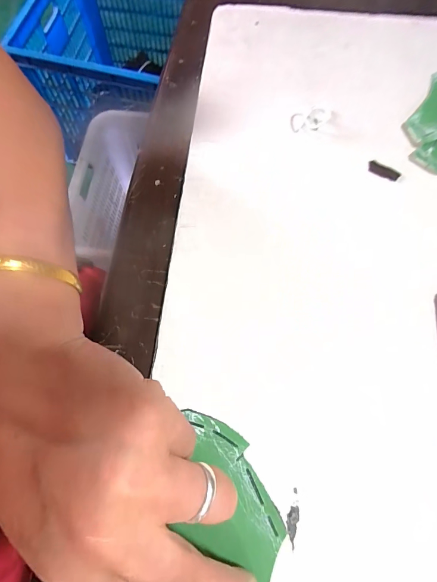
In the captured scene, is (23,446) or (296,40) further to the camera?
(296,40)

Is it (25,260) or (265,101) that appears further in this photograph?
(265,101)

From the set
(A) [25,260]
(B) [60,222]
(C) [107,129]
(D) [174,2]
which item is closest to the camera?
(A) [25,260]

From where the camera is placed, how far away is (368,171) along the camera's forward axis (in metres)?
0.261

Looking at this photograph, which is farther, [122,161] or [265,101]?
[122,161]

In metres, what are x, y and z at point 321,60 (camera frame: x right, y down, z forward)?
(0.090, -0.201, 0.300)

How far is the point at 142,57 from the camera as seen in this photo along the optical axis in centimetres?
125.3

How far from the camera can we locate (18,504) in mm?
122

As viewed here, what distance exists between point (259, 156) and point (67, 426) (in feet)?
0.764

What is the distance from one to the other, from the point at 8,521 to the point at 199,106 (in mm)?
292

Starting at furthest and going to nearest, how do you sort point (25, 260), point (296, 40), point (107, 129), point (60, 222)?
point (107, 129) → point (296, 40) → point (60, 222) → point (25, 260)

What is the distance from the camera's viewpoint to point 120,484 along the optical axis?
116mm

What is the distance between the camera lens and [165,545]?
128 millimetres

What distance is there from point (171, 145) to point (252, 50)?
0.126 metres

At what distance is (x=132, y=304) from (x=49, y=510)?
129 mm

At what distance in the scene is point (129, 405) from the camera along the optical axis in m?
0.128

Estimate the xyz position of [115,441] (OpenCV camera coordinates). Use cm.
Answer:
(-3.6, 5.3, 12.1)

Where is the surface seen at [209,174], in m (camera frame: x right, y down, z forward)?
(-0.007, -0.089, 0.263)

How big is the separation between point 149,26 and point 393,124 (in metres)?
1.235

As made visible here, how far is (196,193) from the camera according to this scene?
0.835ft

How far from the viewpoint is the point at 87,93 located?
0.944m

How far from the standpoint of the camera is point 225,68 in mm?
299
